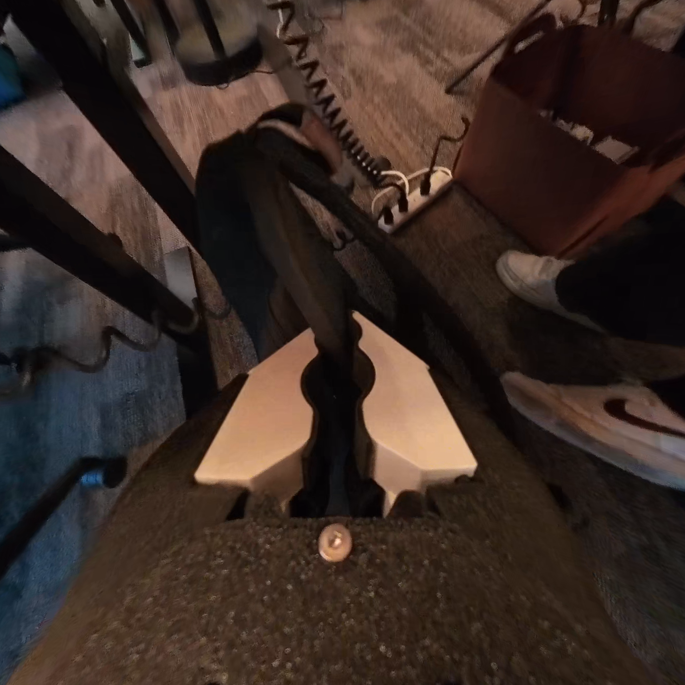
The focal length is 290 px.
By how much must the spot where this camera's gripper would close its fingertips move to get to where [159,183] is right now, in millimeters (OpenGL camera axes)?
(-256, 207, -249)

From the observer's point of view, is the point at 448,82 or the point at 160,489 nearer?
the point at 160,489

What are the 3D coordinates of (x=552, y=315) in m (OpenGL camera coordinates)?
(0.494, 0.064, -0.675)

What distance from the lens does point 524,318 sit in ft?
2.224

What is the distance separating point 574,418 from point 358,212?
0.560 meters

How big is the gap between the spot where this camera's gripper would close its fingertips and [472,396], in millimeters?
558

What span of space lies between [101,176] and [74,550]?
3.907ft

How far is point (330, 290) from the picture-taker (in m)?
0.113

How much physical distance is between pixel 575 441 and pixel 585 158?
527 millimetres

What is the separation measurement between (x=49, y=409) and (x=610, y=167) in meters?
1.306

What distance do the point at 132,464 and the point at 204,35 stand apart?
166.7 cm

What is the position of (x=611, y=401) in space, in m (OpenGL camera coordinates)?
(0.453, -0.100, -0.484)

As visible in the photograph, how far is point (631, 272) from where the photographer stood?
394mm

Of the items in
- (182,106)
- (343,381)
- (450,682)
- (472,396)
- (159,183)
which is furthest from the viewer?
(182,106)

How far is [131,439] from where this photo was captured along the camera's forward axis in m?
0.655

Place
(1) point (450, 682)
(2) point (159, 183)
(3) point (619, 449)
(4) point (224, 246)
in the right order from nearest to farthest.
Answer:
(1) point (450, 682), (4) point (224, 246), (2) point (159, 183), (3) point (619, 449)

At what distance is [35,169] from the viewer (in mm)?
1116

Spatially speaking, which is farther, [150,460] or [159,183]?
[159,183]

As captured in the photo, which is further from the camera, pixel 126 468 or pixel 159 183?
pixel 126 468

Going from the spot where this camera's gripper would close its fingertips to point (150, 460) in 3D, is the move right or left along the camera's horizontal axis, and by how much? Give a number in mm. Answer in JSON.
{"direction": "left", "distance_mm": 45}

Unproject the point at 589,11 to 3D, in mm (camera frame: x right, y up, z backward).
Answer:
(901, 1207, -1048)

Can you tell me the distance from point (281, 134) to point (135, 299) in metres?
0.572

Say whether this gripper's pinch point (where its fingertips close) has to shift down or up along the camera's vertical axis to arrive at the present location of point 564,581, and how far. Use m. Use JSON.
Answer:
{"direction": "down", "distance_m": 0.054}

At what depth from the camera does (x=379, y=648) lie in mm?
39

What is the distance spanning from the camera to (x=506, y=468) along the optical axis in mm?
66

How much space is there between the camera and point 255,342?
0.150 meters

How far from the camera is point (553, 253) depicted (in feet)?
2.293
